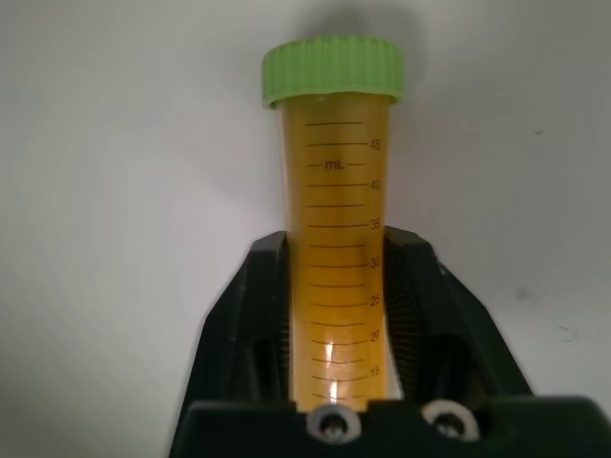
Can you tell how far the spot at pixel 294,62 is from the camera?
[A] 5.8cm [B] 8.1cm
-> [B]
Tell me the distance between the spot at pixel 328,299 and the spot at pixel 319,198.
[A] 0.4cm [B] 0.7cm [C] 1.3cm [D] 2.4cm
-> [D]
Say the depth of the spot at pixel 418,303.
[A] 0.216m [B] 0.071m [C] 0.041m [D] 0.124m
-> [B]
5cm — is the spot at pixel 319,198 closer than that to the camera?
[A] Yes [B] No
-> [B]
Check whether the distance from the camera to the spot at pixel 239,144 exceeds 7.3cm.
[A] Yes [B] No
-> [A]
